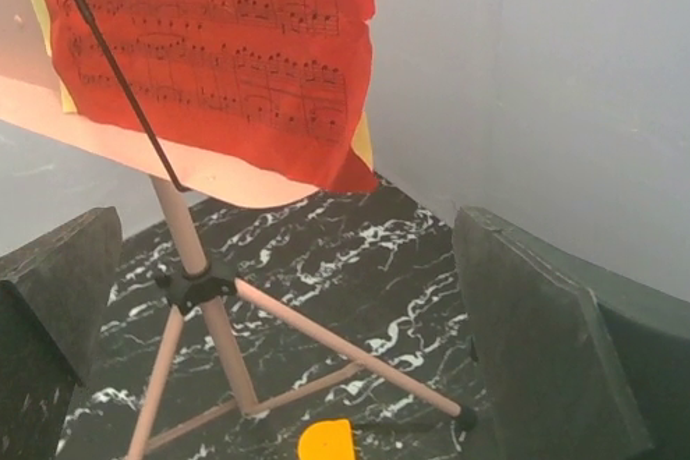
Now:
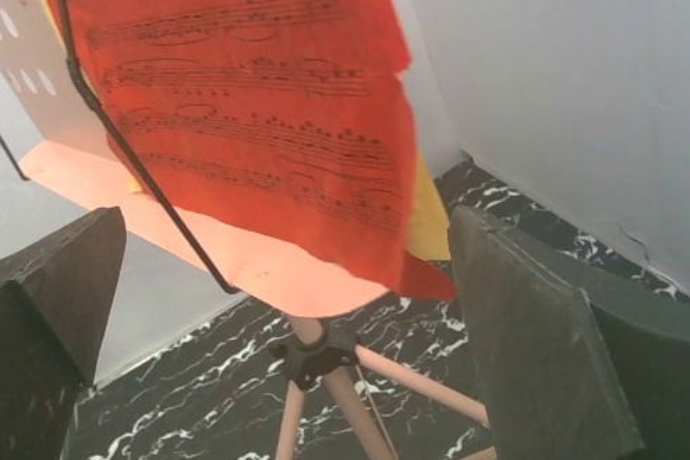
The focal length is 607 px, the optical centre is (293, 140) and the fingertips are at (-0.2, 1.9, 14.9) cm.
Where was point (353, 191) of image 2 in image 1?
[307, 109]
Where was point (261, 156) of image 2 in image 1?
[222, 81]
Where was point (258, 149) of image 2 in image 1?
[220, 75]
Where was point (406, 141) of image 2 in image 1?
[362, 70]
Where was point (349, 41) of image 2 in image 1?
out of view
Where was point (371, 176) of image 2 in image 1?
[325, 97]
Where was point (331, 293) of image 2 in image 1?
[269, 193]
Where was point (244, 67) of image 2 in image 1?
[226, 5]
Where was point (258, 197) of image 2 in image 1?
[208, 116]
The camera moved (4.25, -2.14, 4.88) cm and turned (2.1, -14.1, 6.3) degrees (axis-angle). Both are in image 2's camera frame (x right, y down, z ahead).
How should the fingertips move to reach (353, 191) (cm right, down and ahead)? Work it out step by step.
In image 1: (307, 109)
Lens distortion: small
Corrected for the turn = (307, 109) rotated by (-2.1, 14.1, -6.3) degrees = (458, 121)
Shift in x = 458 − 353 = 105 px
Pixels from centre = 458 − 293 = 165 px
Depth = (focal length × move right − pixels from centre × move ahead) ÷ shift = (607 × 4.25 − 165 × 4.88) ÷ 105 = (2579.75 − 805.2) ÷ 105 = 1774.55 ÷ 105 = 16.9 cm
Right of the camera = (x − centre x) × depth ÷ focal length = (353 − 293) × 16.9 ÷ 607 = 1.7 cm
Down from the camera = (y − centre y) × depth ÷ focal length = (191 − 140) × 16.9 ÷ 607 = 1.4 cm
From the fingertips = (right, down, depth) − fingertips = (1.7, 1.4, 16.9) − (-0.2, 1.9, 14.9) = (1.9, -0.5, 2.0) cm
Would closing now pinch that exact spot? no
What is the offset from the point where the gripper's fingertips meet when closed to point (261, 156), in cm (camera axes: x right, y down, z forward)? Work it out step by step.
In image 1: (222, 81)
Lens distortion: small
Corrected for the turn = (222, 81) rotated by (-2.1, 14.1, -6.3) degrees = (367, 103)
Shift in x = 367 − 261 = 106 px
Pixels from centre = 367 − 293 = 74 px
Depth = (focal length × move right − pixels from centre × move ahead) ÷ shift = (607 × 4.25 − 74 × 4.88) ÷ 106 = (2579.75 − 361.12) ÷ 106 = 2218.63 ÷ 106 = 20.9 cm
Right of the camera = (x − centre x) × depth ÷ focal length = (261 − 293) × 20.9 ÷ 607 = -1.1 cm
Down from the camera = (y − centre y) × depth ÷ focal length = (156 − 140) × 20.9 ÷ 607 = 0.6 cm
From the fingertips = (right, down, depth) − fingertips = (-1.1, 0.6, 20.9) − (-0.2, 1.9, 14.9) = (-0.9, -1.3, 6.0) cm
Would closing now pinch that exact spot? no
